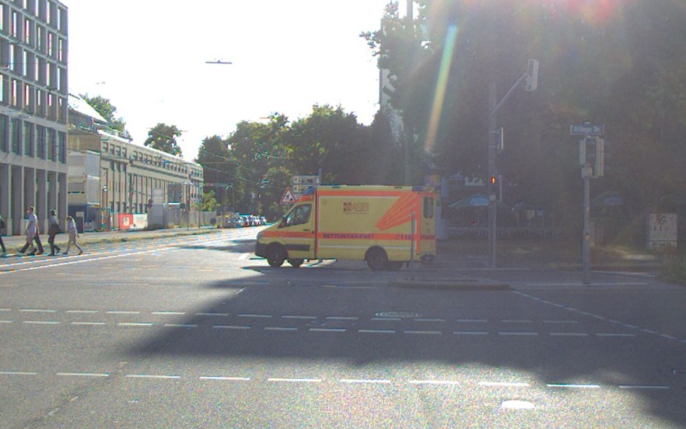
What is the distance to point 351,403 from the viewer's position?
9.82 meters

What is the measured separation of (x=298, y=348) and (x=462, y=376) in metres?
3.03

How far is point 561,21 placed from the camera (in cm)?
4664

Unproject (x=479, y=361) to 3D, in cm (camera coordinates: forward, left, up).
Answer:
(1294, -156, -161)

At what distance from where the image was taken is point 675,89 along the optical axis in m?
41.2

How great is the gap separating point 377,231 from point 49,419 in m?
29.3

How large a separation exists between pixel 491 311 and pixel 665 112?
25.4 meters

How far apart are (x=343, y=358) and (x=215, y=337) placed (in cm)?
271

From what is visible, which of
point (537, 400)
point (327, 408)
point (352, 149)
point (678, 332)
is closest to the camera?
point (327, 408)

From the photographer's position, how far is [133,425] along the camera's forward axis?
878cm

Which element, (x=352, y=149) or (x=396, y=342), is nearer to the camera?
(x=396, y=342)

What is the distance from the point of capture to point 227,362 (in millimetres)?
12562

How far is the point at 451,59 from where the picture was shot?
4898cm

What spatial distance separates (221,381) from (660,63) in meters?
33.4

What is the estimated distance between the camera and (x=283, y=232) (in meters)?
39.1

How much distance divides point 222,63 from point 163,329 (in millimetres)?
41391

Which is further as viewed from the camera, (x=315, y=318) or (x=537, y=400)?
(x=315, y=318)

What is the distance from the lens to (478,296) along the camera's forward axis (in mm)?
22141

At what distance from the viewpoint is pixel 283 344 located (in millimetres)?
14421

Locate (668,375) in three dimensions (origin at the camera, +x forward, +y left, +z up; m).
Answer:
(11.94, -3.46, -1.64)

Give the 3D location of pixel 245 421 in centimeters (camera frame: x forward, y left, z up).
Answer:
(895, 76, -154)

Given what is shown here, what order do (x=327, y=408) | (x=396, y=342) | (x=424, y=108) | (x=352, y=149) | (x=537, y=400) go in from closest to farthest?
(x=327, y=408), (x=537, y=400), (x=396, y=342), (x=424, y=108), (x=352, y=149)

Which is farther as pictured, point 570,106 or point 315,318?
point 570,106
